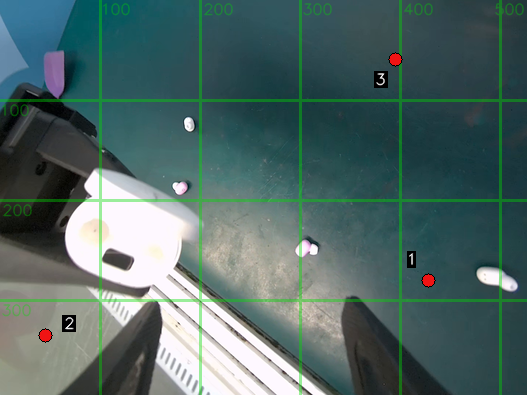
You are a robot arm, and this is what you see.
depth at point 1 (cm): 29.4
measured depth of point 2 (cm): 47.6
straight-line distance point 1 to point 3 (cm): 24.4
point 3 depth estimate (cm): 30.4
